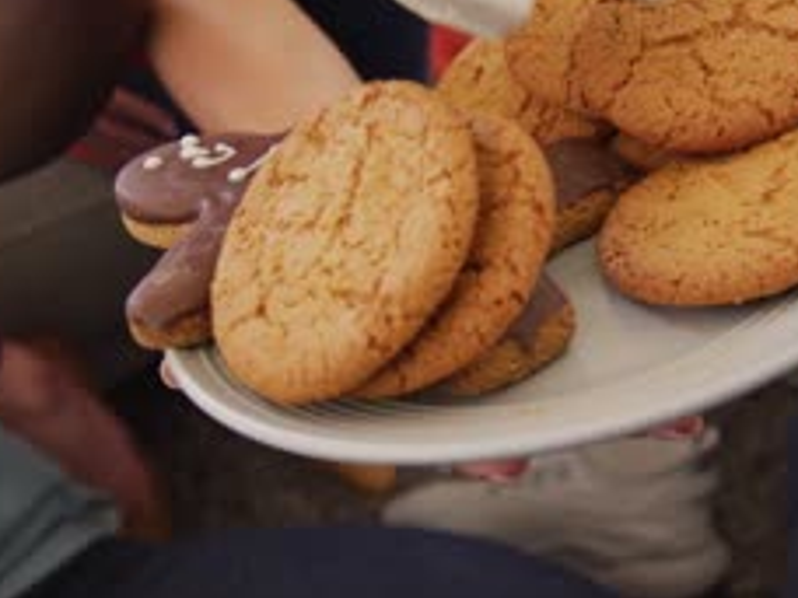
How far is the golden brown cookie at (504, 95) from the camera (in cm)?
53.1
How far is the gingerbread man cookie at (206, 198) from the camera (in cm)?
49.1
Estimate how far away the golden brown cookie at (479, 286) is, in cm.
44.3
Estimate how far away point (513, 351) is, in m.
0.45
